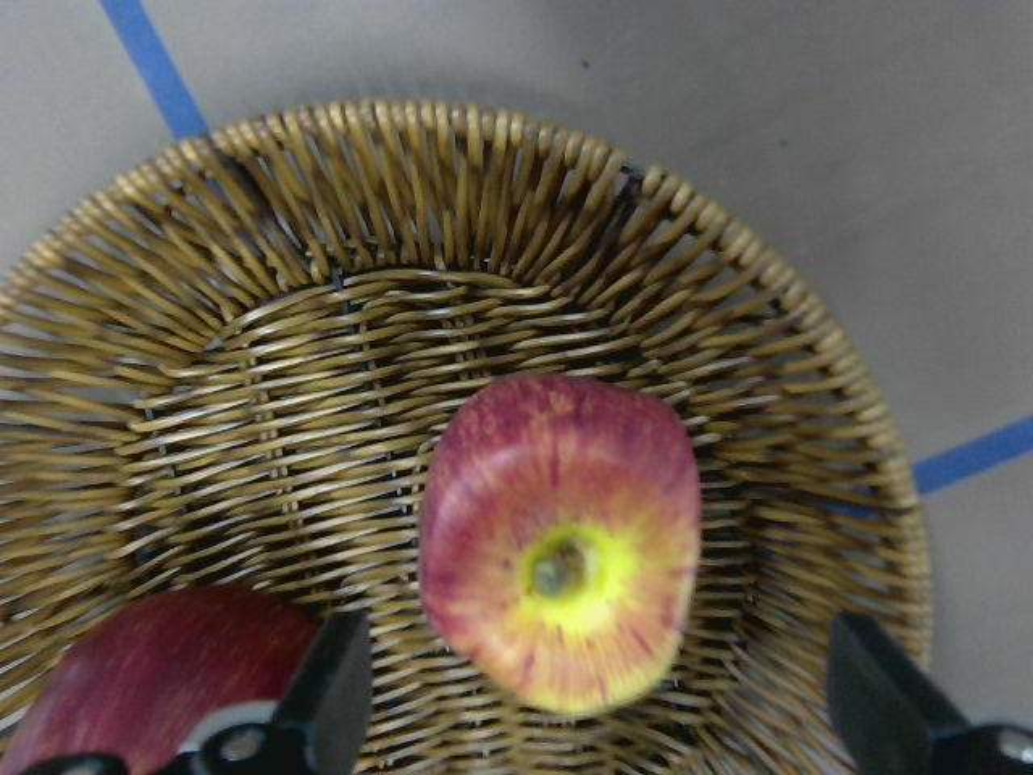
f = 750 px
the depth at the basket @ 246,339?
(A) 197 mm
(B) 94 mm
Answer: (A) 197 mm
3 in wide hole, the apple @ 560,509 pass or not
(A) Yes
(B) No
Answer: (A) Yes
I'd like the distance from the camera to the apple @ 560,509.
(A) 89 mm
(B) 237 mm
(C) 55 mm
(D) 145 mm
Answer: (D) 145 mm
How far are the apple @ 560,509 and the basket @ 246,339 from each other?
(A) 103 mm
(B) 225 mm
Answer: (A) 103 mm
